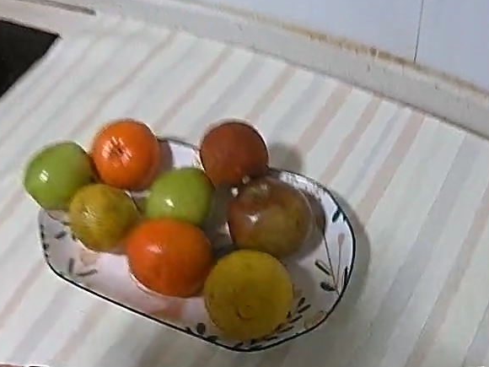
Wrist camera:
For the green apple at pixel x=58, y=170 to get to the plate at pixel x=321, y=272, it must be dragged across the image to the right.
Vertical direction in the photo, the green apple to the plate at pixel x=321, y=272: down.
